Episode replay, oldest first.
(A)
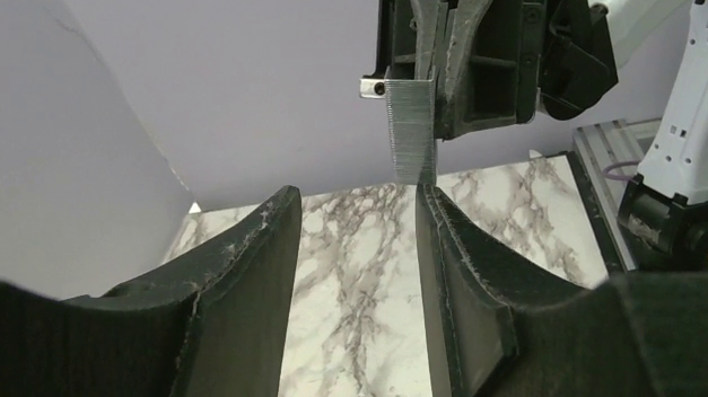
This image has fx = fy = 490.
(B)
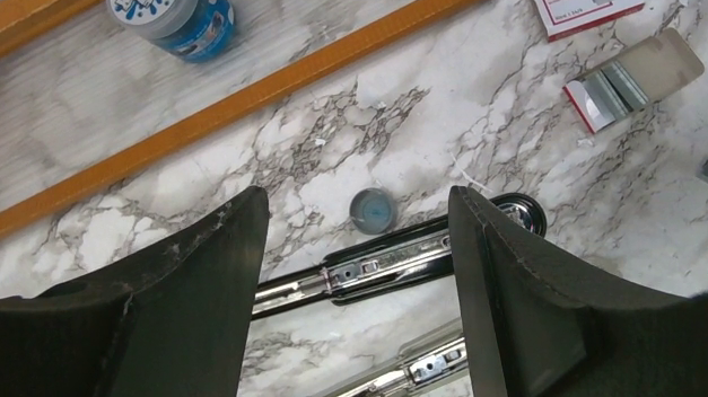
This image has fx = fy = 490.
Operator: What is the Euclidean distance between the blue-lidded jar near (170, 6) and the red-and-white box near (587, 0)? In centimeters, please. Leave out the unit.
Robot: 28.9
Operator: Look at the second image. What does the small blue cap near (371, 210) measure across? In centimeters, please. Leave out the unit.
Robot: 3.4
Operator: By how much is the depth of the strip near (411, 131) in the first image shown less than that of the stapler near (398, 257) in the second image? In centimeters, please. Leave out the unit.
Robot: 18.4
